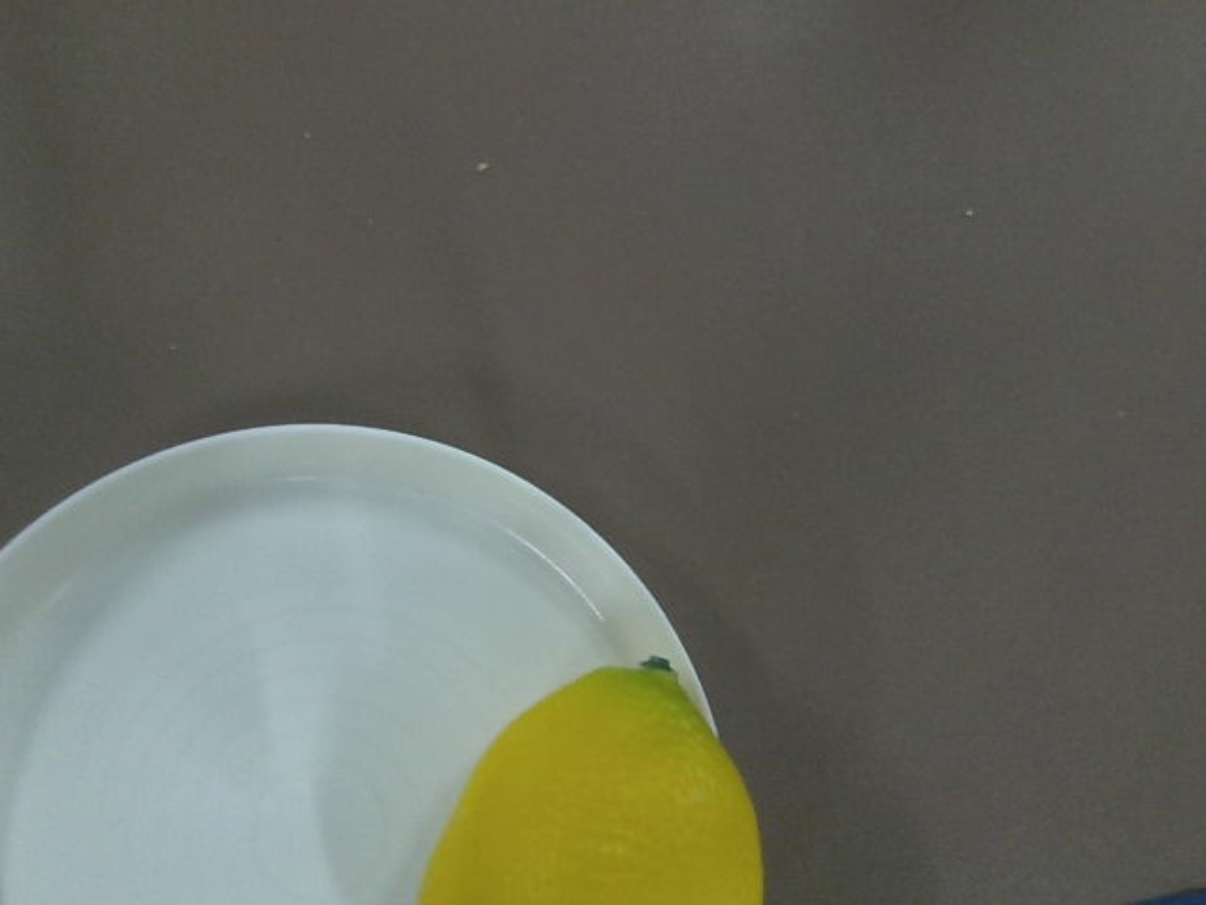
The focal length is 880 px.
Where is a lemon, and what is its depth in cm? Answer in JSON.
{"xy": [617, 828], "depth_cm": 15.6}
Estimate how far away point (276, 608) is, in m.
0.21
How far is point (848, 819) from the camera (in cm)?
21.1
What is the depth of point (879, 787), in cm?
21.2
